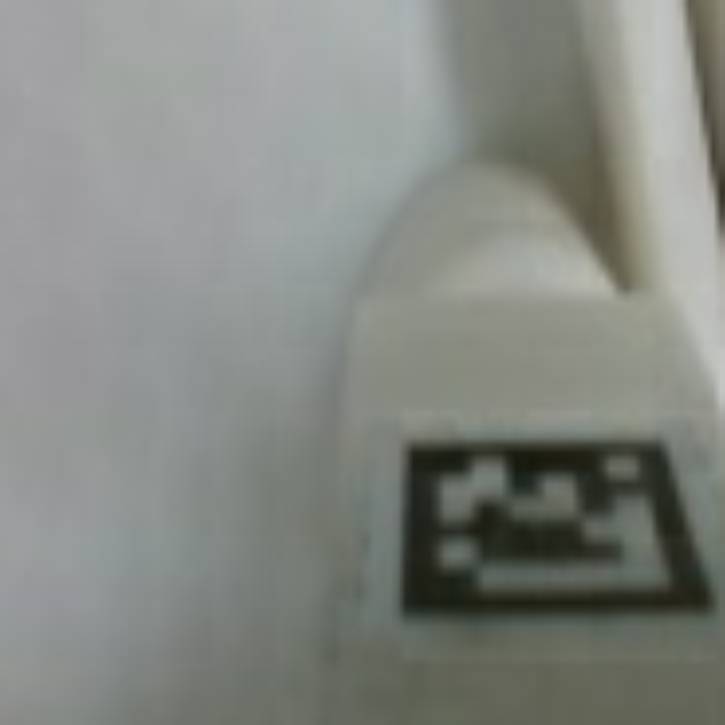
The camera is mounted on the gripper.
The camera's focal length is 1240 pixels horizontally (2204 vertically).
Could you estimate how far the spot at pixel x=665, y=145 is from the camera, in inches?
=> Somewhere near 5.0 in.
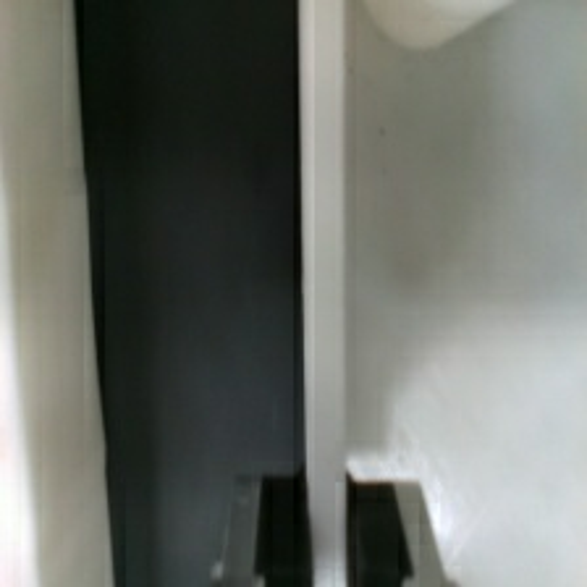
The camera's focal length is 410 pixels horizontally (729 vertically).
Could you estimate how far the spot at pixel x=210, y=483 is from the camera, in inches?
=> Somewhere near 5.0 in.
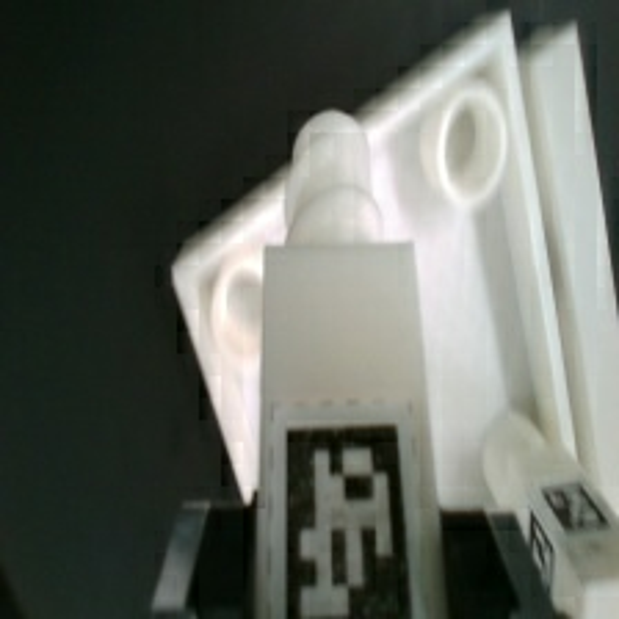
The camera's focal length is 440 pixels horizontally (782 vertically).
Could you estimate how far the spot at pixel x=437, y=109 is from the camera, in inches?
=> Somewhere near 8.2 in.
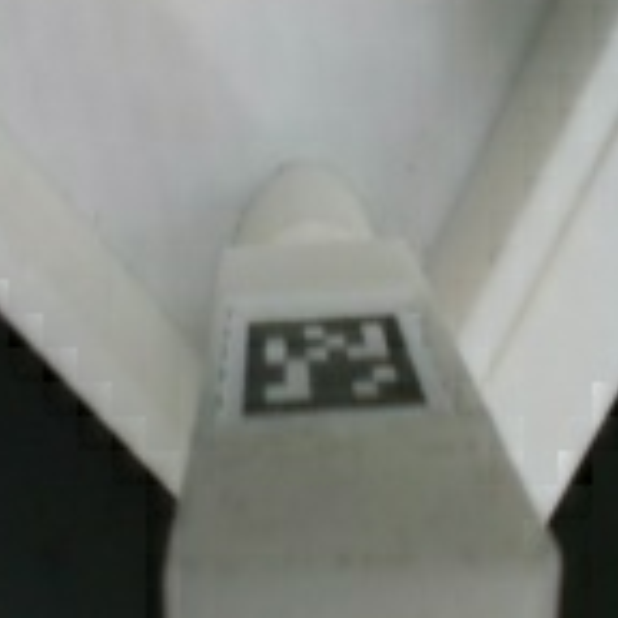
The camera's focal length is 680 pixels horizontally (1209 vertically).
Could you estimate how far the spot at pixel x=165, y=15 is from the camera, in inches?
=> Somewhere near 5.2 in.
